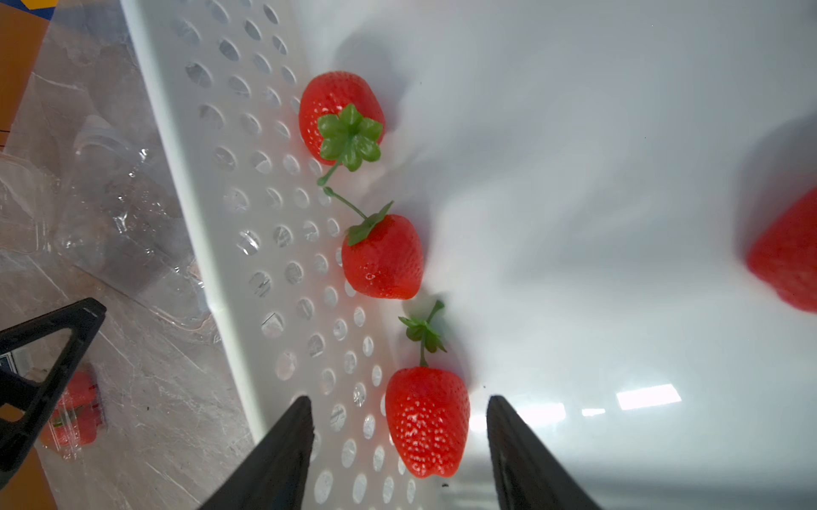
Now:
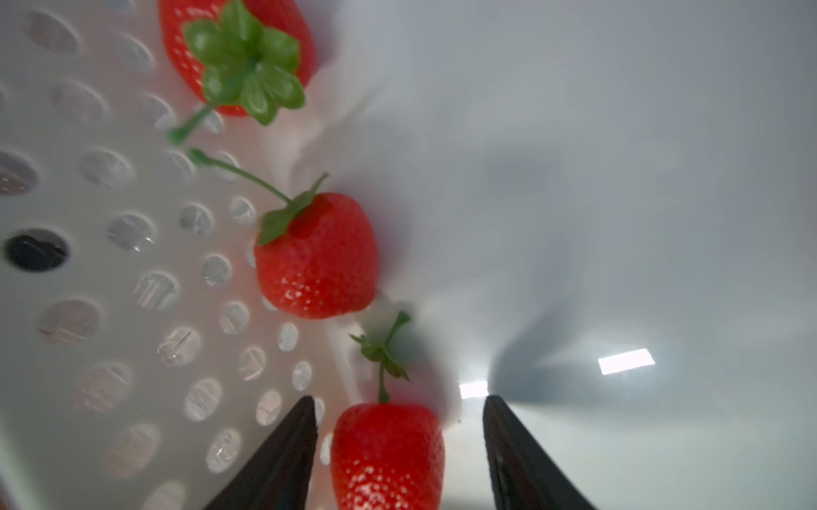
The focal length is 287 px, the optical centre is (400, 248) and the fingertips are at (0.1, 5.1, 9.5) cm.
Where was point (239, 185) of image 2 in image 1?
[330, 209]
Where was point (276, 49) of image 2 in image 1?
[368, 128]
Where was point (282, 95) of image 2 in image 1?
[366, 153]
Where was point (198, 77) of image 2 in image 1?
[319, 144]
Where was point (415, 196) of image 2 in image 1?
[450, 215]
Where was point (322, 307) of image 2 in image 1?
[386, 290]
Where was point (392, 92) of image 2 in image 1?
[437, 145]
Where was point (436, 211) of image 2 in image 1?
[465, 226]
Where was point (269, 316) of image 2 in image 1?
[347, 297]
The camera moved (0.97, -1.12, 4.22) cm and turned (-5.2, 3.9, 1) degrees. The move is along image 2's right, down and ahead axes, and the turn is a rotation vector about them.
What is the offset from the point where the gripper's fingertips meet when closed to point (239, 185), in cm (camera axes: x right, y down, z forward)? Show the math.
In image 1: (330, 209)
Lens distortion: small
Corrected for the turn = (330, 209) rotated by (5.2, -3.9, -1) degrees = (307, 182)
Parallax in x = 307 - 239 = 68 px
Pixels from centre = 307 - 400 = -93 px
Depth = (focal length * move right - pixels from centre * move ahead) / parallax = (287 * 0.97 - (-93) * 4.22) / 68 = (278.39 - (-392.46)) / 68 = 670.85 / 68 = 9.9 cm
Right of the camera ≈ -5.5 cm
Down from the camera ≈ -2.0 cm
From the fingertips = (right, down, depth) - fingertips = (-5.5, -2.0, 9.9) - (0.1, 5.1, 9.5) = (-5.6, -7.1, 0.4) cm
Is that point where the fingertips would close? no
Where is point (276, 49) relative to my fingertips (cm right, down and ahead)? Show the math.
In image 1: (368, 128)
Lens distortion: small
Corrected for the turn = (368, 128) rotated by (5.2, -3.9, -1) degrees = (344, 95)
Parallax in x = 344 - 276 = 68 px
Pixels from centre = 344 - 400 = -56 px
Depth = (focal length * move right - pixels from centre * move ahead) / parallax = (287 * 0.97 - (-56) * 4.22) / 68 = (278.39 - (-236.32)) / 68 = 514.71 / 68 = 7.6 cm
Right of the camera ≈ -3.3 cm
Down from the camera ≈ -4.9 cm
From the fingertips = (right, down, depth) - fingertips = (-3.3, -4.9, 7.6) - (0.1, 5.1, 9.5) = (-3.4, -10.0, -1.9) cm
Is that point where the fingertips would close? no
